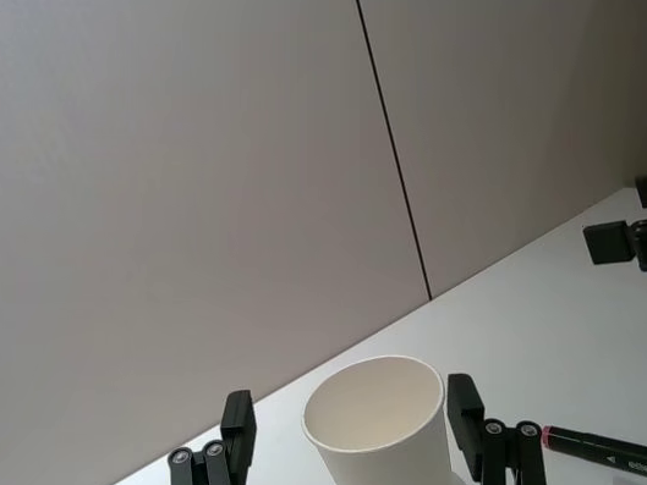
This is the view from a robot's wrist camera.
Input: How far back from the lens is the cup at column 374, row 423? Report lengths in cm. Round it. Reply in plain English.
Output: Around 33 cm.
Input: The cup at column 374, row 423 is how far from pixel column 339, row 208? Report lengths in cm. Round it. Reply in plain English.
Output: Roughly 27 cm.
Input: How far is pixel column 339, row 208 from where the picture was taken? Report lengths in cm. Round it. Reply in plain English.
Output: About 54 cm.
